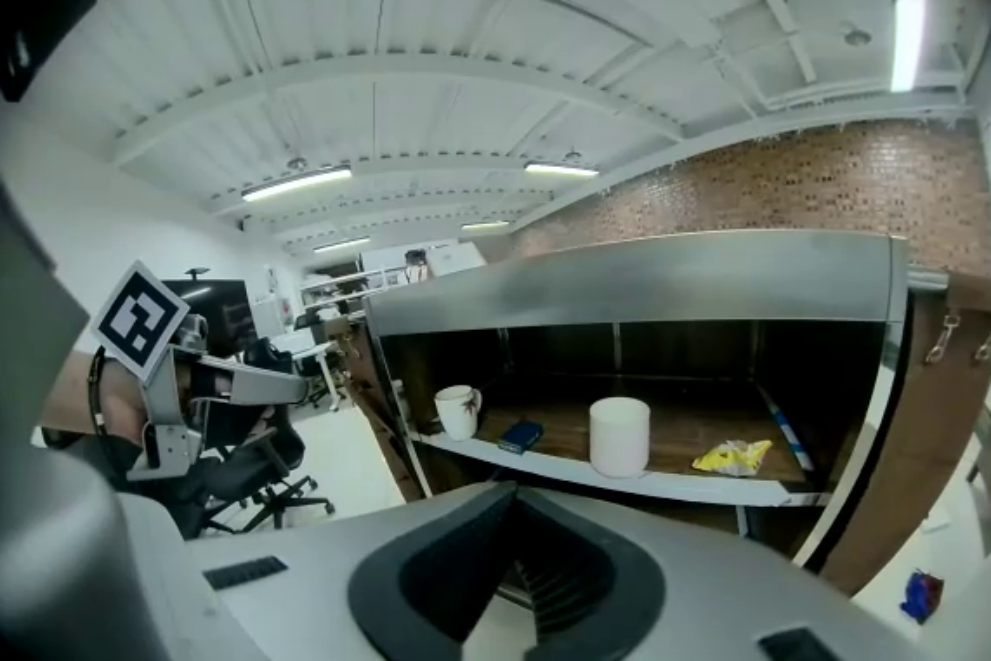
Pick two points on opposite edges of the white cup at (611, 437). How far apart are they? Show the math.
Actual size ≈ 7.8 cm
Edges: (590, 437), (648, 437)
Size in pixels = 648 - 590 = 58 px
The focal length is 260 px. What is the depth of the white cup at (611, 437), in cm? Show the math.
Distance from the camera = focal length · actual size / size in pixels = 260 · 7.8 / 58 = 35.0 cm
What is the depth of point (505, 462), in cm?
44.6
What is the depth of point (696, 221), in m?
2.797
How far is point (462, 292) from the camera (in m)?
0.325
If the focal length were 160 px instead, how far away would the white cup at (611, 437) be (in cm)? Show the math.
Distance from the camera = focal length · actual size / size in pixels = 160 · 7.8 / 58 = 21.5 cm
